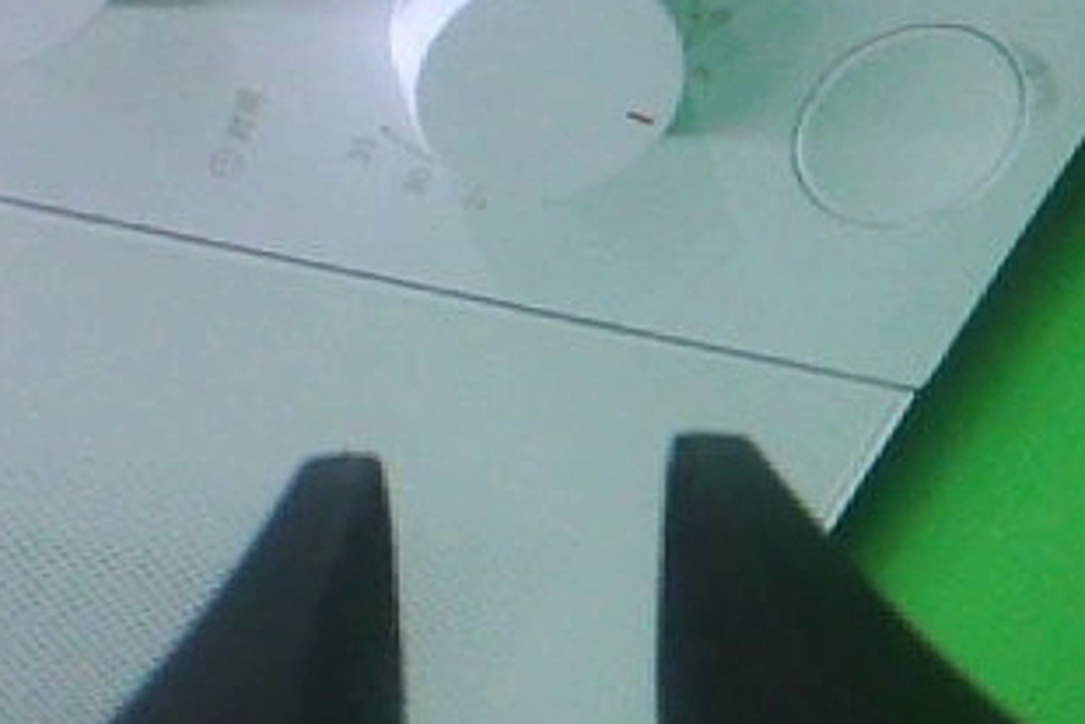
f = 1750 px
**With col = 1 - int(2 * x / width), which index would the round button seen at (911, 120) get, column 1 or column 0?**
column 0

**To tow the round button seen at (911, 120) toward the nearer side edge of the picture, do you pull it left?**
no

